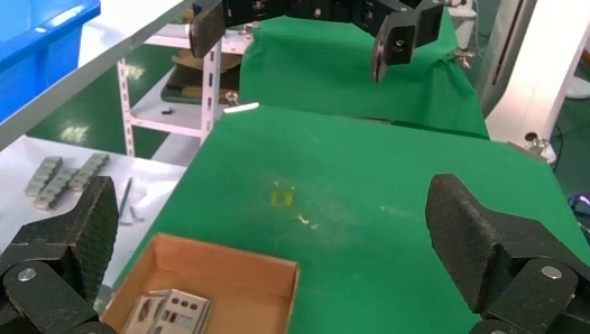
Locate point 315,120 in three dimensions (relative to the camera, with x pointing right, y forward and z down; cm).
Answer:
(3.7, 95.9, -9.0)

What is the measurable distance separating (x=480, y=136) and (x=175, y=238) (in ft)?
3.466

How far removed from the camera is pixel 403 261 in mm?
665

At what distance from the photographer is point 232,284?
59.0 cm

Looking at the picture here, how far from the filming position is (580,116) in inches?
120.30

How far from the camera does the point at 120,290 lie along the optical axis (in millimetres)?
510

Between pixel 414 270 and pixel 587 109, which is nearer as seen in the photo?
pixel 414 270

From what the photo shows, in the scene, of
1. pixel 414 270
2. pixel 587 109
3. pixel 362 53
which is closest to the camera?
pixel 414 270

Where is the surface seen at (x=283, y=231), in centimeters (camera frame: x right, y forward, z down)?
(-1.9, 68.4, 9.0)

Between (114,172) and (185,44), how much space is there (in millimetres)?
759

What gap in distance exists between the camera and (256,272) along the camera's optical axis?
1.888 ft

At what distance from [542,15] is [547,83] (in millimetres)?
247

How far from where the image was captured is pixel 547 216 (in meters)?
0.781

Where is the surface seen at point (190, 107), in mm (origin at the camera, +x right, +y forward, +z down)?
(-416, 1888, -236)

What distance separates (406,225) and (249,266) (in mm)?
263

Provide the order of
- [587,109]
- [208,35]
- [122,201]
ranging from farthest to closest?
[587,109], [122,201], [208,35]

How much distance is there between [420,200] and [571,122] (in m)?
2.600

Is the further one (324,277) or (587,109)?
(587,109)

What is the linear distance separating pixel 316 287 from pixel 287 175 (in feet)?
0.772

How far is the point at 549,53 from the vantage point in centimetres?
178.1

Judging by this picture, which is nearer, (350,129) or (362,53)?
(350,129)

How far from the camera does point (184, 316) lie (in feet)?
1.736

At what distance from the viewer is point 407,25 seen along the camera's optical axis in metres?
0.266
